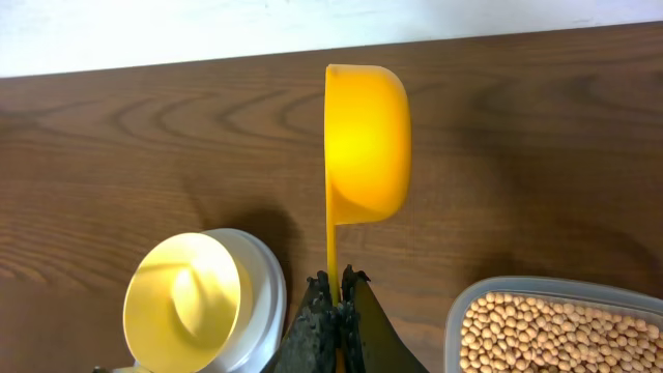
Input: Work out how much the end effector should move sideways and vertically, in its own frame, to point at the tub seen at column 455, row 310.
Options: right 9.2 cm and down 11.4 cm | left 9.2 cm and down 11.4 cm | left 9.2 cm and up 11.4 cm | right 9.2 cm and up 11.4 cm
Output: right 9.2 cm and down 11.4 cm
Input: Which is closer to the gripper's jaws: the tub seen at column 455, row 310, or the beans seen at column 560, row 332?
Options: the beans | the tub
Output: the tub
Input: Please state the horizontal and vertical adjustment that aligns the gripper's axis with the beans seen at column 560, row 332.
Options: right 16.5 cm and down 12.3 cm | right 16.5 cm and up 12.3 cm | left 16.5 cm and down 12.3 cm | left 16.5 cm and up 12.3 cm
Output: right 16.5 cm and down 12.3 cm
